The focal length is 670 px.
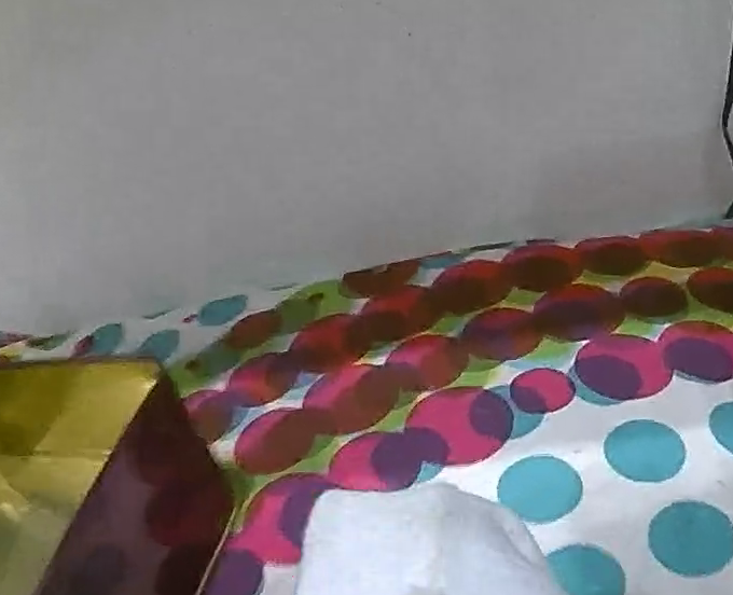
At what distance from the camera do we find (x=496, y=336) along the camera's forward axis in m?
0.234

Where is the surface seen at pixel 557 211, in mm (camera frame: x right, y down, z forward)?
(81, -39, 277)

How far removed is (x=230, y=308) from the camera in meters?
0.297

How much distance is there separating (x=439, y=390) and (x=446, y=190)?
0.318 ft

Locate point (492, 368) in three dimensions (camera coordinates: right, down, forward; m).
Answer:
(0.043, 0.024, 0.221)

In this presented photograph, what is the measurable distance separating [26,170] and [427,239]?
0.625 feet

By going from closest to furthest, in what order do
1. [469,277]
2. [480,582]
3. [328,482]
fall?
[480,582] < [328,482] < [469,277]

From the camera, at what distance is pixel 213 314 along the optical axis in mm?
296

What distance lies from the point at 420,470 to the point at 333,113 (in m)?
0.147

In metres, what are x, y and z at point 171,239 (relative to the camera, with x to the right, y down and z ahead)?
(-0.090, -0.029, 0.298)

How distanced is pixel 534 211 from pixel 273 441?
0.481 feet

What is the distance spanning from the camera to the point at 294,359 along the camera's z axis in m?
0.253

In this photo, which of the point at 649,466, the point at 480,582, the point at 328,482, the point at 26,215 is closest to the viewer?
the point at 480,582

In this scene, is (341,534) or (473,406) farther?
(473,406)

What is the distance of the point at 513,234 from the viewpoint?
0.937ft

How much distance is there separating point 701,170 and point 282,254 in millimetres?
187

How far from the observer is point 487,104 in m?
0.253

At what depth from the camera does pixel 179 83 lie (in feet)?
0.841

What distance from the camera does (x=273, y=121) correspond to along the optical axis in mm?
264

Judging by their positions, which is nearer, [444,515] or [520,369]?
[444,515]

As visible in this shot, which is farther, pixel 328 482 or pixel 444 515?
pixel 328 482

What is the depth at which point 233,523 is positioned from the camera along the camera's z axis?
0.634 feet

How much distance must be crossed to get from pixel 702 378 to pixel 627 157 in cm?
10.8
